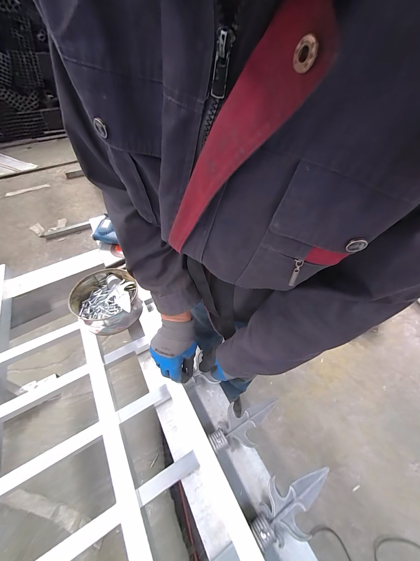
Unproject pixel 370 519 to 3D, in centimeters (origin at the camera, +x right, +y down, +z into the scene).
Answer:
(56.1, 83.3, 78.3)

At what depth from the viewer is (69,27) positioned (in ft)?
0.520

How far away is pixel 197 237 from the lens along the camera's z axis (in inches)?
8.78

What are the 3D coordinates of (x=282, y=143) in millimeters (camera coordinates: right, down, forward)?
(48, -92, 150)

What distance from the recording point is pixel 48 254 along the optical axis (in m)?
1.892

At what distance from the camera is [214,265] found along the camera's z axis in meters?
0.239

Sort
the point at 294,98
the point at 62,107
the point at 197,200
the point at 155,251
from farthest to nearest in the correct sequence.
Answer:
the point at 155,251
the point at 62,107
the point at 197,200
the point at 294,98

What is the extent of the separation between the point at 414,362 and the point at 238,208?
1475 mm

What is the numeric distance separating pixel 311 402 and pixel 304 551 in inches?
31.59

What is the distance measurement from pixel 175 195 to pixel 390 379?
1.401 m

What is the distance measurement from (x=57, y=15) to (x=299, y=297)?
35.1cm

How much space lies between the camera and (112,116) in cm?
19.2

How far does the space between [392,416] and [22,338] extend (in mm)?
1527

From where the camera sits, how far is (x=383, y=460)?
0.884m

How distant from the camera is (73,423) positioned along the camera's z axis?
1063 millimetres

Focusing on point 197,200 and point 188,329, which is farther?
point 188,329

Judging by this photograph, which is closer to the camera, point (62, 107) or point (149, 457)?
point (62, 107)

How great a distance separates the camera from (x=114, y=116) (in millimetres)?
192

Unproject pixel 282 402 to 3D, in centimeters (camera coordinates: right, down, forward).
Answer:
(34.4, 57.7, 106.2)

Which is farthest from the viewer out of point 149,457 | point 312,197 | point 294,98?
point 149,457

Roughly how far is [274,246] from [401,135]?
0.105 metres

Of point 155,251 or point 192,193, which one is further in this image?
point 155,251

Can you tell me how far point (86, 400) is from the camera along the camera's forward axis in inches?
44.51
